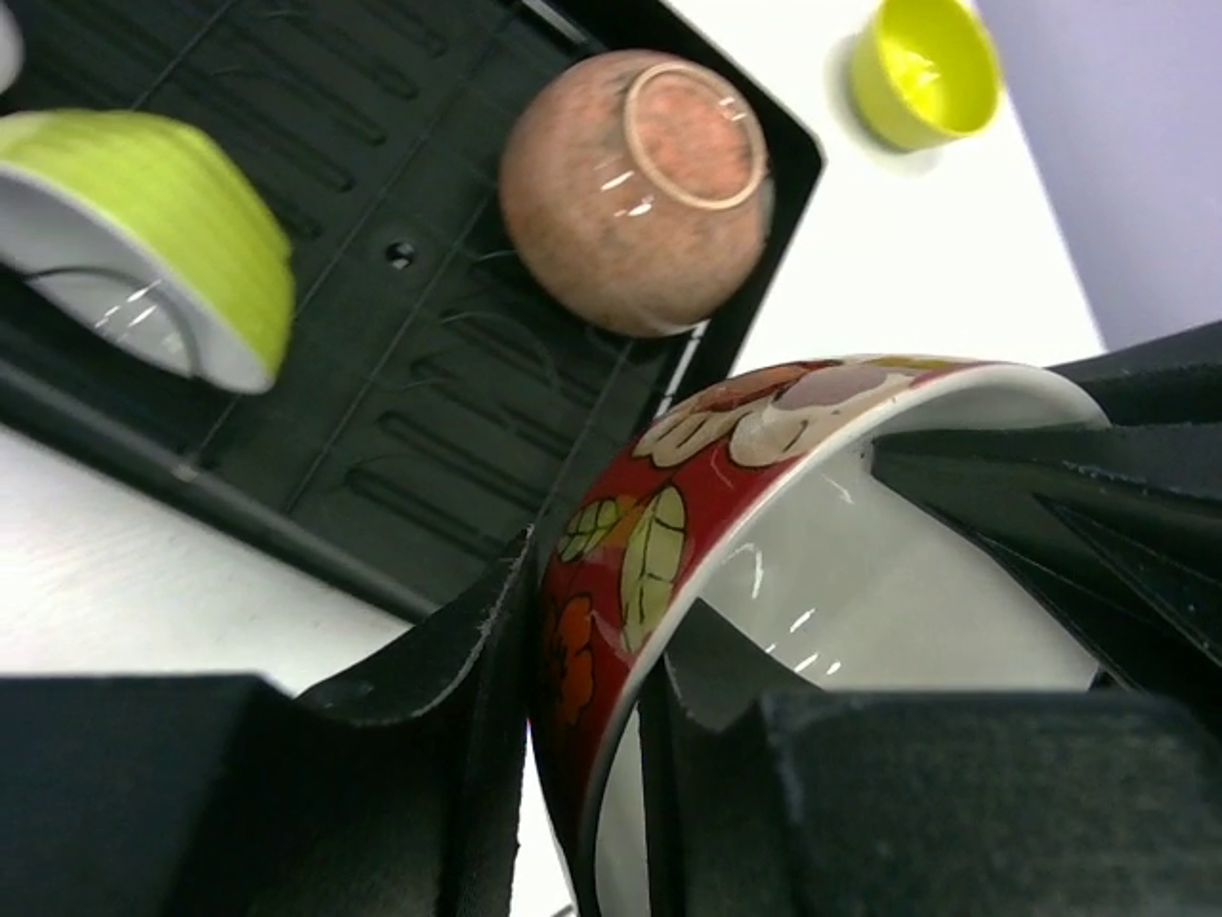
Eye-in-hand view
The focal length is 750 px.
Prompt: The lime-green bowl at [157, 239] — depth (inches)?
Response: 7.9 in, roughly.

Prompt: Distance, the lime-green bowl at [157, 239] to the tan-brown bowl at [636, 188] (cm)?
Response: It comes to 16.9 cm.

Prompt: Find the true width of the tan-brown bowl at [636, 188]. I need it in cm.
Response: Just about 11.8 cm.

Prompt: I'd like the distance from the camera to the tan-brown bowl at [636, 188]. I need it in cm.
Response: The tan-brown bowl at [636, 188] sits about 29.4 cm away.

